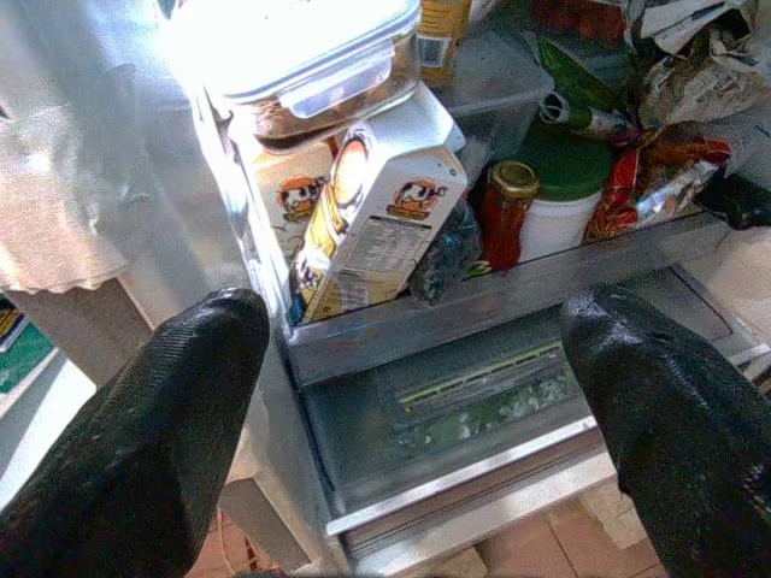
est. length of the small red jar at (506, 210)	9.5 cm
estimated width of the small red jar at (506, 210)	3.5 cm
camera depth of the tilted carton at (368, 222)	33.3 cm
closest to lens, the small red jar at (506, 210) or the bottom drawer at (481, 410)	the small red jar
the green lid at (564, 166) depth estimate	41.0 cm
